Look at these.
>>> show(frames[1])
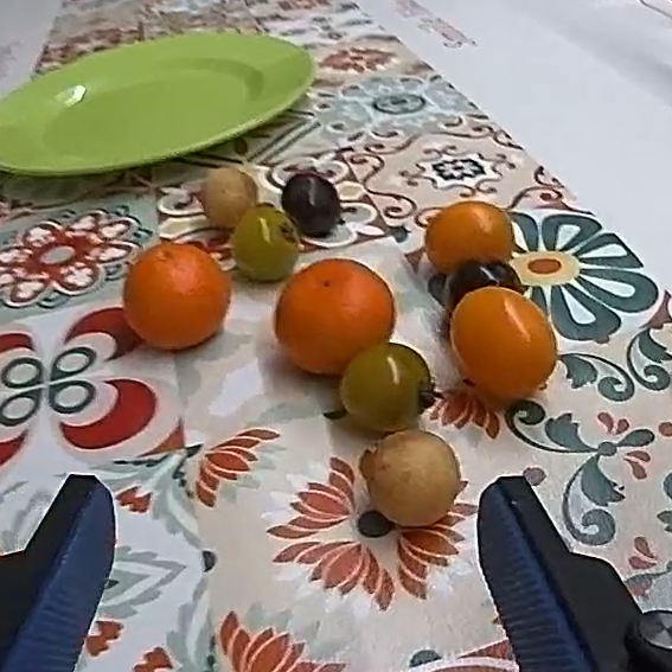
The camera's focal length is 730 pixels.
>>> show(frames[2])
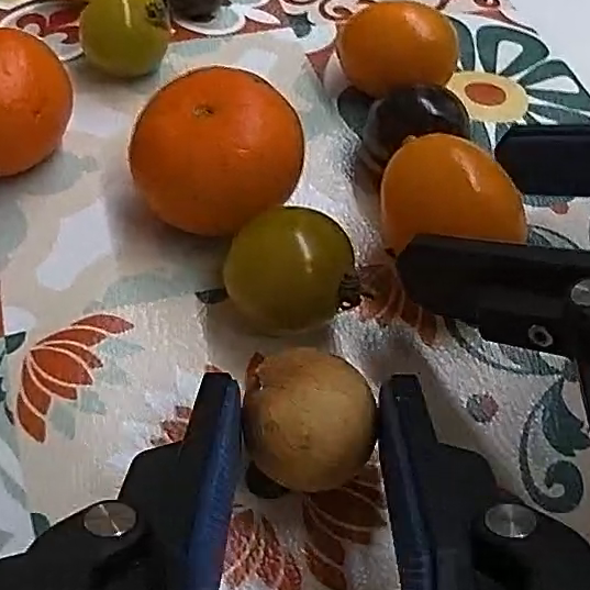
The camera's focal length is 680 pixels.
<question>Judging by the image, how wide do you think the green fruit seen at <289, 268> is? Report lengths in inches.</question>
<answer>1.1</answer>
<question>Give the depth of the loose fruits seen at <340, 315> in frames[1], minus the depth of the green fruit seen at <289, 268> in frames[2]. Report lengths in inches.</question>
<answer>3.7</answer>
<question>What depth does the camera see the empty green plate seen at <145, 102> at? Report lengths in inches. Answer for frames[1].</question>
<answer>18.4</answer>
